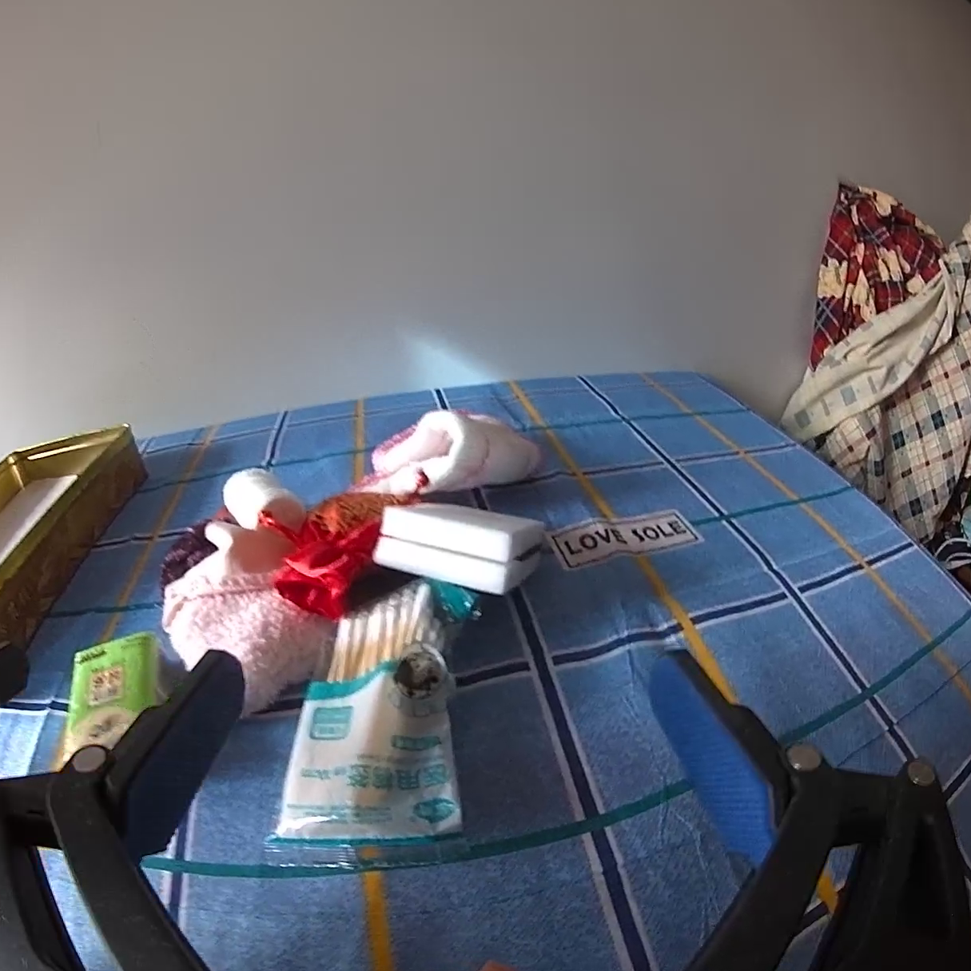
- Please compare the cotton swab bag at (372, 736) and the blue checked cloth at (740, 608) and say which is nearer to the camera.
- The cotton swab bag sits closer.
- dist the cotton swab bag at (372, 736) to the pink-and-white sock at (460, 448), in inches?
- Around 6.2 in.
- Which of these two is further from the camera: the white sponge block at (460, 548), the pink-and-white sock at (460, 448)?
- The pink-and-white sock is further.
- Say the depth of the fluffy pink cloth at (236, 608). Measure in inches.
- It's about 8.2 in away.
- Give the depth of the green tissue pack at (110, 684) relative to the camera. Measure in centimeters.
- Somewhere near 17.1 cm.
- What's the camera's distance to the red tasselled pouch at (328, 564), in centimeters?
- Approximately 20.5 cm.
